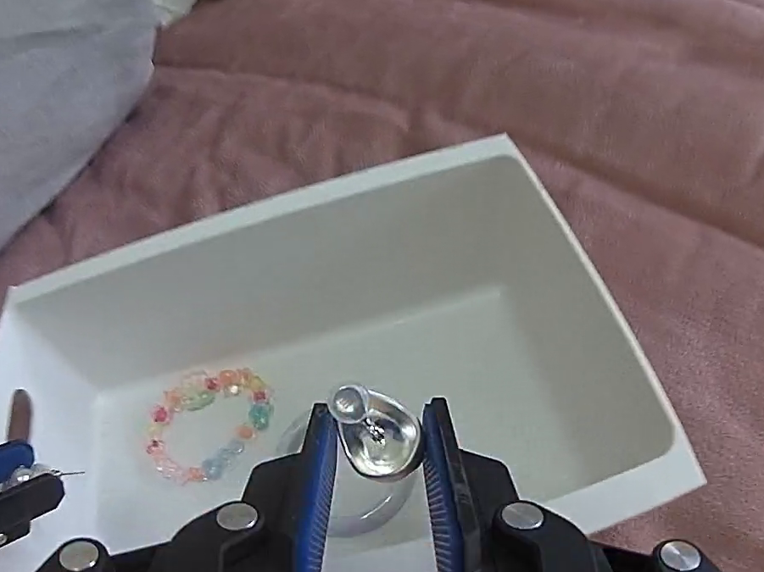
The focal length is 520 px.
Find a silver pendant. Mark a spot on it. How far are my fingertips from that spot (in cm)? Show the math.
Where the fingertips would meet: at (386, 427), depth ≈ 12.9 cm
Silver pendant: at (378, 441), depth ≈ 13.2 cm
Forward = object depth − fingertip depth = 13.2 − 12.9 = 0.3 cm
Right of the fingertips ≈ -0.2 cm
Down from the fingertips ≈ 0.5 cm
Distance = √(forward² + right² + down²) = √(0.3² + (-0.2)² + 0.5²) = 0.6 cm
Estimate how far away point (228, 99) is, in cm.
46.5
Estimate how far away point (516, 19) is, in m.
0.426
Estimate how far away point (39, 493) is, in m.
0.164
